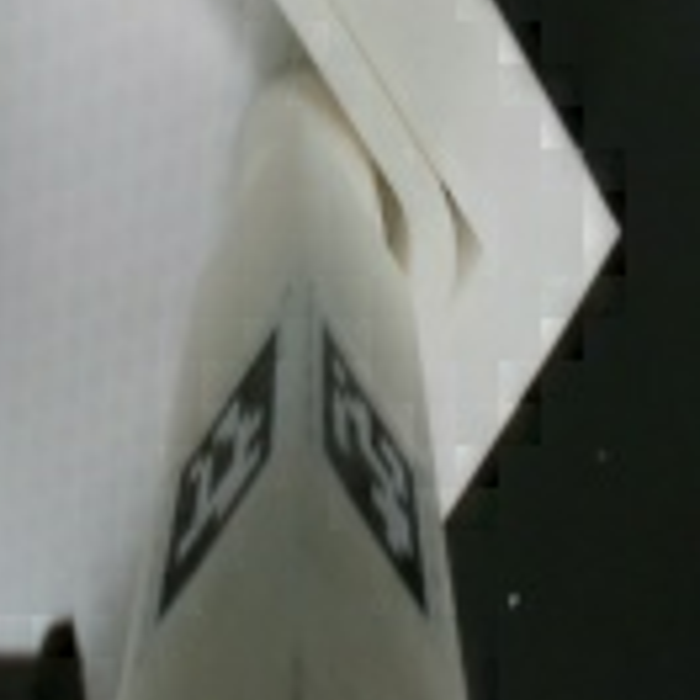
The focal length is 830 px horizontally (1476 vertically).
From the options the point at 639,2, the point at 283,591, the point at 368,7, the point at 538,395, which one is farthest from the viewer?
the point at 538,395

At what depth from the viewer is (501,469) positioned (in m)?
0.215

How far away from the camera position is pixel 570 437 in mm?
214

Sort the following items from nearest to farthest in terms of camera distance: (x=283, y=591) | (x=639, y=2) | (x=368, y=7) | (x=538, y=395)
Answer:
(x=283, y=591) < (x=368, y=7) < (x=639, y=2) < (x=538, y=395)

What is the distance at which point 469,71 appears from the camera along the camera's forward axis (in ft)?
0.519

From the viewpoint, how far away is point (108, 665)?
0.219 m

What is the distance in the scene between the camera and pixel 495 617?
0.227 metres

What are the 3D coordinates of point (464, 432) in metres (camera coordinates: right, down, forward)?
(0.024, 0.010, 0.177)

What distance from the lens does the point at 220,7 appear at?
0.179 m

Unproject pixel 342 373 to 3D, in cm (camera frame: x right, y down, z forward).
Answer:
(-0.1, 0.2, 11.4)

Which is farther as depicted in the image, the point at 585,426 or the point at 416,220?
the point at 585,426

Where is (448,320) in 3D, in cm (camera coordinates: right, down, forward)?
(2.0, -0.3, 17.1)

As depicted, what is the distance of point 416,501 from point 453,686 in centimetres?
2.0

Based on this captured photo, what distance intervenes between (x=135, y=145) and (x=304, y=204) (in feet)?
0.224

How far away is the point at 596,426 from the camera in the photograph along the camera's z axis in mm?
214

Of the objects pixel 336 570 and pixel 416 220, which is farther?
pixel 416 220

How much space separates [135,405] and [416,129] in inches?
3.24

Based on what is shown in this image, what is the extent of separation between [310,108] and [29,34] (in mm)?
64

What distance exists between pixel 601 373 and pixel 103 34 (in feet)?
0.417

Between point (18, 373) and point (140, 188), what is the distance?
0.039 m

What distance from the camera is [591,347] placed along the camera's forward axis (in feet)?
0.681

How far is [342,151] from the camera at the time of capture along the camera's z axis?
0.523 feet

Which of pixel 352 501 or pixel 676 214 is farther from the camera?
pixel 676 214
